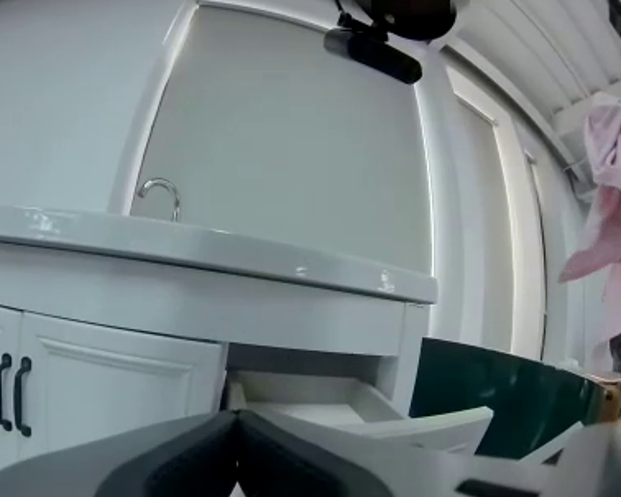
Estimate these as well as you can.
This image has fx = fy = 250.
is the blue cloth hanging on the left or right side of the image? right side, but it's pink
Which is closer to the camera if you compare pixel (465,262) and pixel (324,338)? pixel (324,338)
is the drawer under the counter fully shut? No, the drawer is pulled open.
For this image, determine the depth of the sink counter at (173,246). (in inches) 10.7
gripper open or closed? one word closed
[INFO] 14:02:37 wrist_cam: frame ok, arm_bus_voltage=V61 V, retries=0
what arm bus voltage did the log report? The log reported an arm bus voltage of V61 V.
